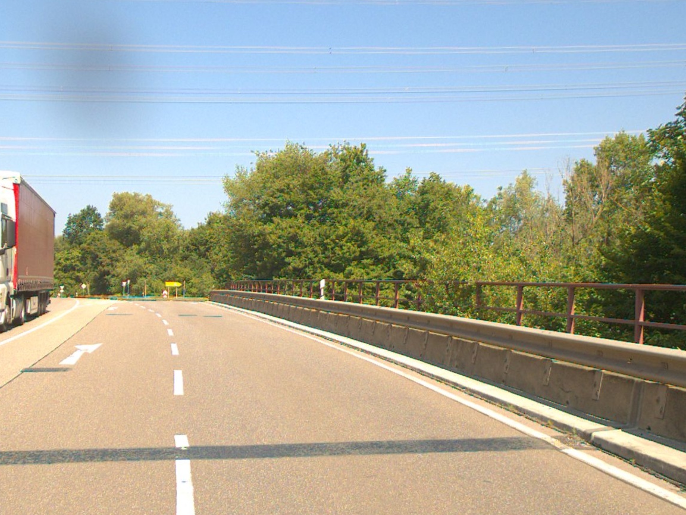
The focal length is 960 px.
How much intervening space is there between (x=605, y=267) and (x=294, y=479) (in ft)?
36.5

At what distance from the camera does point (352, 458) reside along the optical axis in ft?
26.0

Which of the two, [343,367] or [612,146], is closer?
[343,367]

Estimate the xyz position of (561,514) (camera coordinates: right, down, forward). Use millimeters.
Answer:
(1393, 1567, 6264)

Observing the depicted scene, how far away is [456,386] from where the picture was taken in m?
13.1

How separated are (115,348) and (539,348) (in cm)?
996

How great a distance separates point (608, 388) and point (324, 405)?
10.1 ft

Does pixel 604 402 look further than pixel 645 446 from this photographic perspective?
Yes

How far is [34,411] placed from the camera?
33.3 ft

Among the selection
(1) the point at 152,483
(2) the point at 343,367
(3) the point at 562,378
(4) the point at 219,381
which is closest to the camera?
(1) the point at 152,483

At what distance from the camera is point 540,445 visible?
8803mm

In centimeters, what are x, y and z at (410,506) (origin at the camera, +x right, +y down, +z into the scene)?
(45, 159, 649)

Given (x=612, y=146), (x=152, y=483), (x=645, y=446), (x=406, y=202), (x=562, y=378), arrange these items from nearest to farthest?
(x=152, y=483) → (x=645, y=446) → (x=562, y=378) → (x=406, y=202) → (x=612, y=146)

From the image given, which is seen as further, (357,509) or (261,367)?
(261,367)

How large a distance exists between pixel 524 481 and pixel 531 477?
0.06m

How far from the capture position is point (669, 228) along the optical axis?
14255mm

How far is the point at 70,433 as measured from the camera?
8851mm

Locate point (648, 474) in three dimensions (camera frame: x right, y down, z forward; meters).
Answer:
(2.34, 1.59, 7.58)

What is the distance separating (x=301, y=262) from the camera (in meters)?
60.9

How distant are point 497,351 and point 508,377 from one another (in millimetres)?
681

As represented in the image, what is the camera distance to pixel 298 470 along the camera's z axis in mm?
7478

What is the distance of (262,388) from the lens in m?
12.5

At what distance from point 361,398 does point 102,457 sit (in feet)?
14.6
